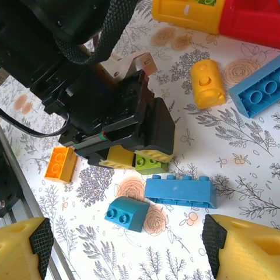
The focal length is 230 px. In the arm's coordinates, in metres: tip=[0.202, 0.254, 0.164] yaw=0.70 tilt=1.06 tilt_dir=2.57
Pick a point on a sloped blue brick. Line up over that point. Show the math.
Sloped blue brick: pixel (125, 212)
Where the gripper would land: (205, 253)
Gap right in the image ≈ -0.065 m
Gap up in the image ≈ 0.039 m
Image right, in the arm's axes = (cos(yaw), sin(yaw)) = (cos(0.70), sin(0.70)) = (0.765, 0.644)
Image up, in the arm's axes = (-sin(yaw), cos(yaw)) = (-0.644, 0.765)
Move = gap right × image right + gap up × image up = -0.065 × (0.765, 0.644) + 0.039 × (-0.644, 0.765) = (-0.075, -0.012) m
Goal = tip + move = (0.202, 0.254) + (-0.075, -0.012) = (0.127, 0.242) m
Distance to move = √((-0.075)² + (-0.012)²) = 0.076 m
Lined up already (within 0.02 m)? 0.076 ≥ 0.02, so no
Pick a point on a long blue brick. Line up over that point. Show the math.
Long blue brick: pixel (180, 192)
Where the gripper would land: (205, 253)
Gap right in the image ≈ -0.006 m
Gap up in the image ≈ 0.049 m
Image right, in the arm's axes = (cos(yaw), sin(yaw)) = (cos(0.70), sin(0.70)) = (0.765, 0.644)
Image up, in the arm's axes = (-sin(yaw), cos(yaw)) = (-0.644, 0.765)
Move = gap right × image right + gap up × image up = -0.006 × (0.765, 0.644) + 0.049 × (-0.644, 0.765) = (-0.036, 0.034) m
Goal = tip + move = (0.202, 0.254) + (-0.036, 0.034) = (0.166, 0.288) m
Distance to move = √((-0.036)² + 0.034²) = 0.050 m
Lined up already (within 0.02 m)? 0.050 ≥ 0.02, so no
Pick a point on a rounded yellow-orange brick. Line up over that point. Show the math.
Rounded yellow-orange brick: pixel (208, 83)
Where the gripper would land: (205, 253)
Gap right in the image ≈ 0.042 m
Gap up in the image ≈ 0.163 m
Image right, in the arm's axes = (cos(yaw), sin(yaw)) = (cos(0.70), sin(0.70)) = (0.765, 0.644)
Image up, in the arm's axes = (-sin(yaw), cos(yaw)) = (-0.644, 0.765)
Move = gap right × image right + gap up × image up = 0.042 × (0.765, 0.644) + 0.163 × (-0.644, 0.765) = (-0.073, 0.152) m
Goal = tip + move = (0.202, 0.254) + (-0.073, 0.152) = (0.129, 0.406) m
Distance to move = √((-0.073)² + 0.152²) = 0.169 m
Lined up already (within 0.02 m)? 0.169 ≥ 0.02, so no
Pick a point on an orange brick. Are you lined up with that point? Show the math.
Orange brick: pixel (60, 163)
Where the gripper would land: (205, 253)
Gap right in the image ≈ -0.173 m
Gap up in the image ≈ 0.125 m
Image right, in the arm's axes = (cos(yaw), sin(yaw)) = (cos(0.70), sin(0.70)) = (0.765, 0.644)
Image up, in the arm's axes = (-sin(yaw), cos(yaw)) = (-0.644, 0.765)
Move = gap right × image right + gap up × image up = -0.173 × (0.765, 0.644) + 0.125 × (-0.644, 0.765) = (-0.213, -0.016) m
Goal = tip + move = (0.202, 0.254) + (-0.213, -0.016) = (-0.011, 0.238) m
Distance to move = √((-0.213)² + (-0.016)²) = 0.214 m
Lined up (within 0.02 m)? 0.214 ≥ 0.02, so no
